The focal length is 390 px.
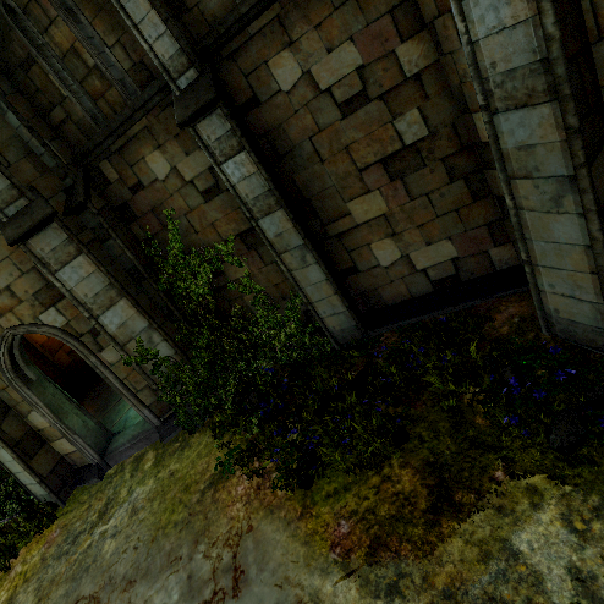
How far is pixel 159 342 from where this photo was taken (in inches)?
323

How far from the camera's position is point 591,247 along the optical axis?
441 centimetres

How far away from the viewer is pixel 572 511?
13.9ft

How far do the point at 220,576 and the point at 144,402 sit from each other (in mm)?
4415

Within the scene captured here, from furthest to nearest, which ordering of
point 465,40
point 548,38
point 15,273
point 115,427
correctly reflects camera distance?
point 115,427 > point 15,273 > point 465,40 > point 548,38

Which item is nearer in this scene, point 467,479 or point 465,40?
point 465,40

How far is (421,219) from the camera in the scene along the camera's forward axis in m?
6.66

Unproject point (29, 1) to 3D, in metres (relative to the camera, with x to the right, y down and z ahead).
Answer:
(-4.60, -5.08, 5.84)

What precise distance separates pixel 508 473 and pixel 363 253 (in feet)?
12.9

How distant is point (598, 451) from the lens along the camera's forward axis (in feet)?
14.7

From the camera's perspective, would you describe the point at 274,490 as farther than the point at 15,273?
No

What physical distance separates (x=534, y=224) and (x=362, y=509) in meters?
4.11

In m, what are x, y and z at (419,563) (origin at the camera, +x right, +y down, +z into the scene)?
(1.24, 2.76, 4.58)

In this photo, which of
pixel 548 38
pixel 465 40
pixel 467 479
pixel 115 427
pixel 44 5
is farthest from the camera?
pixel 115 427

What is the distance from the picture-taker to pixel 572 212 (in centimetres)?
431

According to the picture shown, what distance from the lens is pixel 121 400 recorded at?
39.9 ft

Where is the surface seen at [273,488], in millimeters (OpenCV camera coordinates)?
(-465, 2799, 6223)

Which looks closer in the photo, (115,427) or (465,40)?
(465,40)

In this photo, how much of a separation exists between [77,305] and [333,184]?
5.46 metres

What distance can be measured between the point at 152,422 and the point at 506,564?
745cm

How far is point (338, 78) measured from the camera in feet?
18.7

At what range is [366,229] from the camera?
22.9 ft

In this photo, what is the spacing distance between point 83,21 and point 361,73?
4.71m
